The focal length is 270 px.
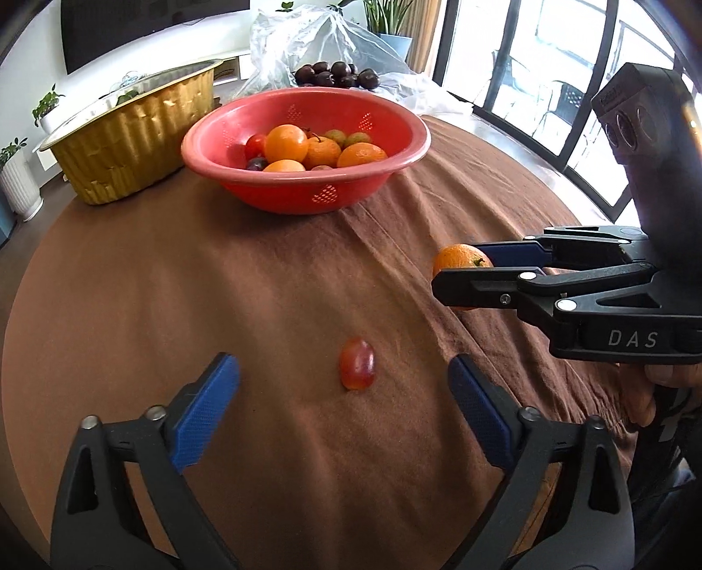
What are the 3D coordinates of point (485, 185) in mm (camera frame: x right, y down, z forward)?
(157, -106, 255)

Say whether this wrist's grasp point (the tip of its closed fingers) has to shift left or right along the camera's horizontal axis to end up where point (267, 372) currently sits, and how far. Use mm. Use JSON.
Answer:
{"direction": "left", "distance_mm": 38}

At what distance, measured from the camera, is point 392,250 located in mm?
183

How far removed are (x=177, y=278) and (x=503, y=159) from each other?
40.9 centimetres

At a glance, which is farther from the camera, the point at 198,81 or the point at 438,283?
the point at 198,81

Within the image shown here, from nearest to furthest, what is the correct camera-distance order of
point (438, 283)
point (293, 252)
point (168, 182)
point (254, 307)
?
point (438, 283) < point (254, 307) < point (293, 252) < point (168, 182)

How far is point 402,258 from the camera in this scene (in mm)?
180

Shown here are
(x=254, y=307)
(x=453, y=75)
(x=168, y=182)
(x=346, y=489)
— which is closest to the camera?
(x=346, y=489)

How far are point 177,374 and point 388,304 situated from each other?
0.128m

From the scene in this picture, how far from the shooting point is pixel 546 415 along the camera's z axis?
0.117 meters

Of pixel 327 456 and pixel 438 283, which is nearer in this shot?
pixel 327 456

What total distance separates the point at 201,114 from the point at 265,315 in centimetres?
23.3

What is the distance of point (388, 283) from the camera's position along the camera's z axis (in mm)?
167

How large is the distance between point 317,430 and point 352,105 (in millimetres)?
281

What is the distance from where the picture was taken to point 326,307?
154mm

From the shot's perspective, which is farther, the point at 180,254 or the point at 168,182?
the point at 168,182

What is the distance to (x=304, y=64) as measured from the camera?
320 millimetres

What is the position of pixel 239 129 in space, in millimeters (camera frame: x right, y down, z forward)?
(-100, -148, 221)

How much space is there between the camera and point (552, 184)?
128.8 cm

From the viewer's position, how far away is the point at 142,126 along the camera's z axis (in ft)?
0.524

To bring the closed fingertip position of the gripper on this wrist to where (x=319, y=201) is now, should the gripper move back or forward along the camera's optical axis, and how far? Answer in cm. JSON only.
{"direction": "forward", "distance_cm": 3.7}

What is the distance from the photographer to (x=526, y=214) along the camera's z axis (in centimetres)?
23.4

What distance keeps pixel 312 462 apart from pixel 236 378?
0.053 meters

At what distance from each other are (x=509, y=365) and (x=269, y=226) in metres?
0.187

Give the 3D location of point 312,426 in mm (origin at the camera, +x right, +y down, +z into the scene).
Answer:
(-14, 69, 115)

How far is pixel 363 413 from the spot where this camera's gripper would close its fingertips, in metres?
0.033

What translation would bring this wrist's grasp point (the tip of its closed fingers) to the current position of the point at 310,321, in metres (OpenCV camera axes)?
(-0.017, -0.013, 0.018)
